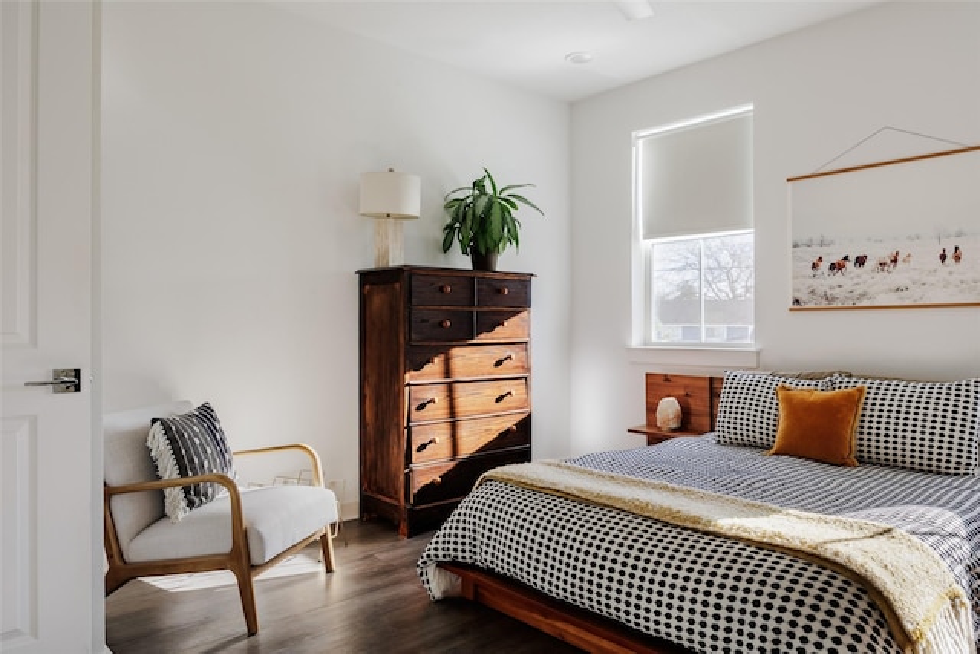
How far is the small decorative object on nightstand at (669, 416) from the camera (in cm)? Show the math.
Edge pixels: (669, 396), (669, 431)
Physical size ~ 21.8 cm
Size in pixels = 431 - 396 = 35 px
Focal length ~ 680 px
Distance from the camera = focal length * physical size / size in pixels = 680 * 21.8 / 35 = 423.5 cm
